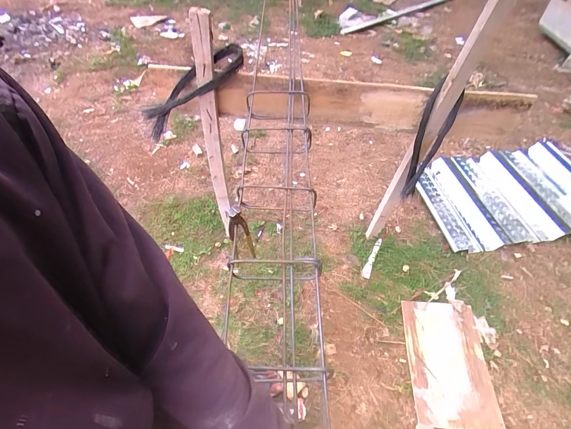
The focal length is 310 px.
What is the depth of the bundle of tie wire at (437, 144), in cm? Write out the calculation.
Opposite edges: (446, 77), (402, 192)
Real size ≈ 40.7 cm
Size in the image = √((446 − 402)² + (192 − 77)²) = 123 px
Distance from the camera = focal length × real size ÷ size in the image = 310 × 40.7 ÷ 123 = 102.6 cm
